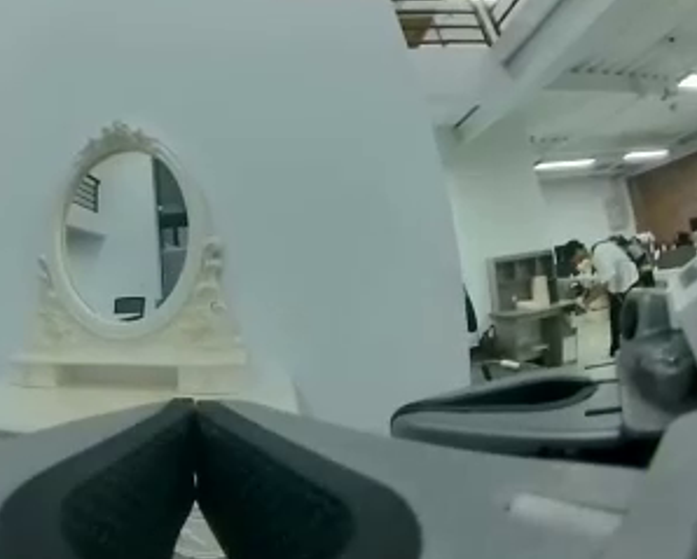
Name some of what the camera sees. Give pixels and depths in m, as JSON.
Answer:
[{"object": "table", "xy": [54, 403], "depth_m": 0.651}]

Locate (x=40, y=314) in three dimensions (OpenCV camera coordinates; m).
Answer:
(-0.936, 0.149, 0.831)

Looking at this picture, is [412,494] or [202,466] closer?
[412,494]

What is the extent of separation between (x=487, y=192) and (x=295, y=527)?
4.97 metres

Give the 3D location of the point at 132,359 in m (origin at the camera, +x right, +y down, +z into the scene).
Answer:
(-0.568, 0.241, 0.845)

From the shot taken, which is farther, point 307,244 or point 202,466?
point 307,244

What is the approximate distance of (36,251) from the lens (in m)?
0.86

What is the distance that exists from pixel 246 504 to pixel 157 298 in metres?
1.05

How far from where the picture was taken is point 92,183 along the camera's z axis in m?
0.92

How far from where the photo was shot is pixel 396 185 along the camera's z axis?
1.15 meters

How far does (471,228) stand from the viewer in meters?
4.52

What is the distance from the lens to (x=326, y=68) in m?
1.11

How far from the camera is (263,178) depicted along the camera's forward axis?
1.04 m

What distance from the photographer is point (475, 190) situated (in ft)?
14.96

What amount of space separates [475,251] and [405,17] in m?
2.69

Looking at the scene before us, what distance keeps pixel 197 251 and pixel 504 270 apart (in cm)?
425.2

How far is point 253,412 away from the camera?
10.0 cm

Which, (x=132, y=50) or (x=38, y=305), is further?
(x=132, y=50)
